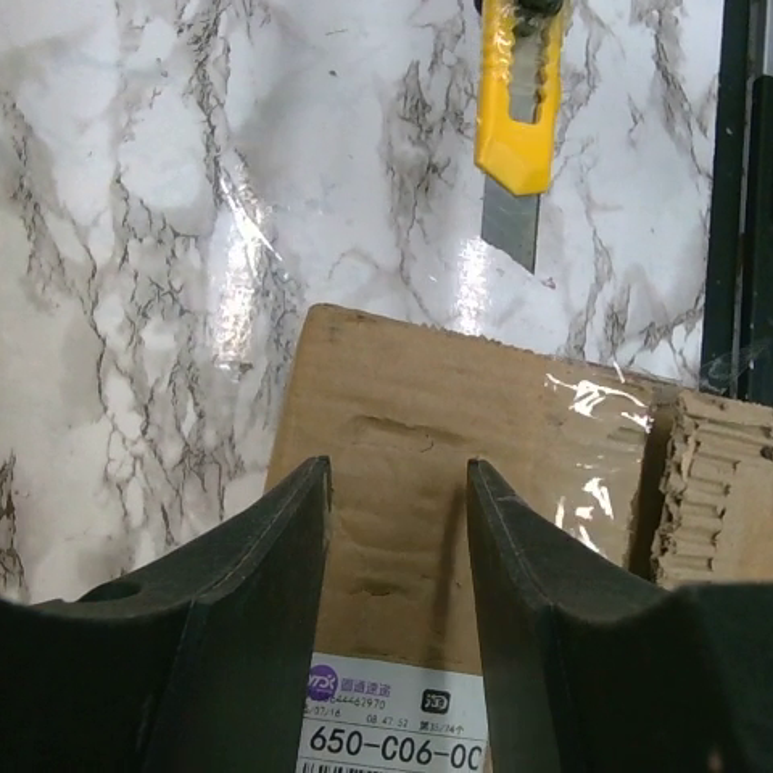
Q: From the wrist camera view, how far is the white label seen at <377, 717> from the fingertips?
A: About 5.7 cm
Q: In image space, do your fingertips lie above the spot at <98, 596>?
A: Yes
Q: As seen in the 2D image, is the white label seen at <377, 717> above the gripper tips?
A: No
